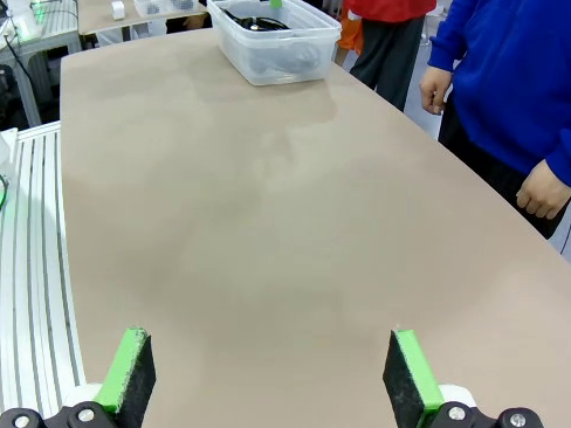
(1) Hey, which is nearer the camera, the spot at x=25, y=352 or the spot at x=179, y=315? Use a full sentence.
Solution: Of the spot at x=25, y=352 and the spot at x=179, y=315, the shallower in depth is the spot at x=179, y=315.
(2) Is the spot at x=286, y=269 farther from the camera than the spot at x=181, y=165, or is it the other way around? Use a full sentence.
Solution: Depth comparison of the spot at x=286, y=269 and the spot at x=181, y=165: the farther is the spot at x=181, y=165.
(3) Checking: how far is the spot at x=260, y=52 from my camera right now? No need to be exact. Use a full sentence.
Solution: The spot at x=260, y=52 is at a depth of 745 millimetres.
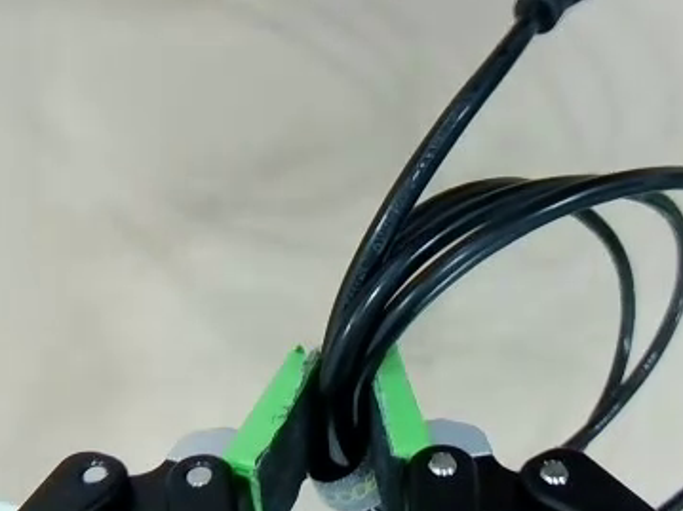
(4) Hey, which is nearer the camera, the spot at x=331, y=475 or the spot at x=617, y=101? Use a full sentence.
Solution: Of the spot at x=331, y=475 and the spot at x=617, y=101, the shallower in depth is the spot at x=331, y=475.
(5) Is the spot at x=324, y=422 farther from the camera than the spot at x=322, y=145, or is it the other way around? Use a full sentence.
Solution: Depth comparison of the spot at x=324, y=422 and the spot at x=322, y=145: the farther is the spot at x=322, y=145.
(6) Checking: how far is the spot at x=23, y=177 from my camera right now? No need to be exact. Use a full sentence.
Solution: The spot at x=23, y=177 is at a depth of 299 millimetres.
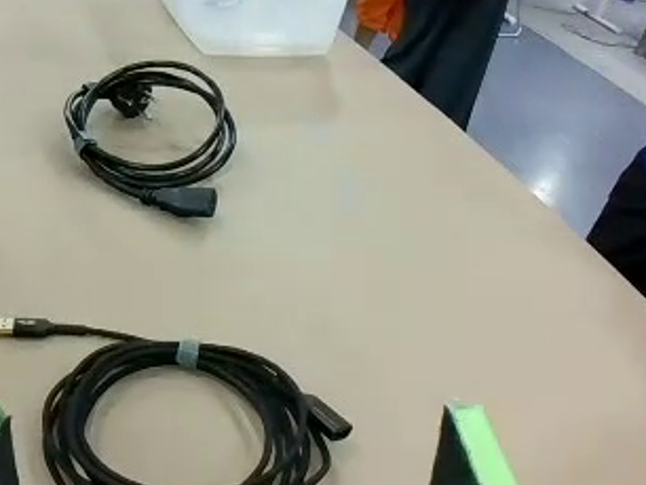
(7) Hey, which is nearer the camera, the spot at x=490, y=355 or the spot at x=368, y=441? Use a full sentence.
Solution: Of the spot at x=490, y=355 and the spot at x=368, y=441, the shallower in depth is the spot at x=368, y=441.
(8) Checking: how far is the spot at x=214, y=355 from my camera right now? No need to be exact. Use a full sentence.
Solution: The spot at x=214, y=355 is at a depth of 454 millimetres.
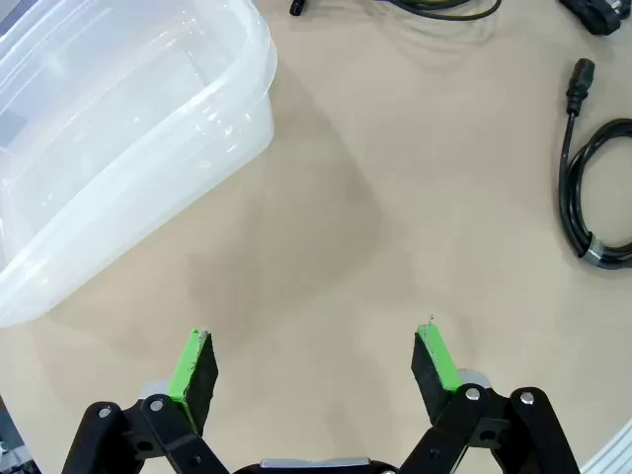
(9) Hey, which is nearer the camera, the spot at x=112, y=235 or the spot at x=253, y=441? Use a full sentence.
Solution: Of the spot at x=112, y=235 and the spot at x=253, y=441, the shallower in depth is the spot at x=112, y=235.
(10) Checking: how far is the spot at x=54, y=264 from my camera right now? No need to be exact. Use a full sentence.
Solution: The spot at x=54, y=264 is at a depth of 167 millimetres.
